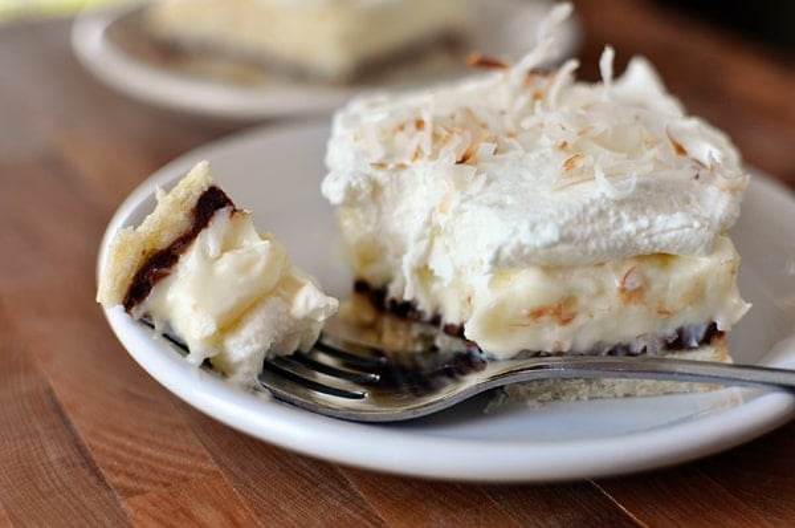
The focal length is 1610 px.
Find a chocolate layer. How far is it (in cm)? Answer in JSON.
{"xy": [174, 248], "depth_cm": 29.7}
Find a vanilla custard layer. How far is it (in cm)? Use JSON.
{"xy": [587, 303], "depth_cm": 30.2}
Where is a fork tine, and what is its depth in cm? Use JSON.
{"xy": [304, 378], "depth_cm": 29.7}
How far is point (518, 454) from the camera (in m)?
0.265
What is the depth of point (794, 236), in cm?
34.5
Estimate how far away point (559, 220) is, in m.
0.293
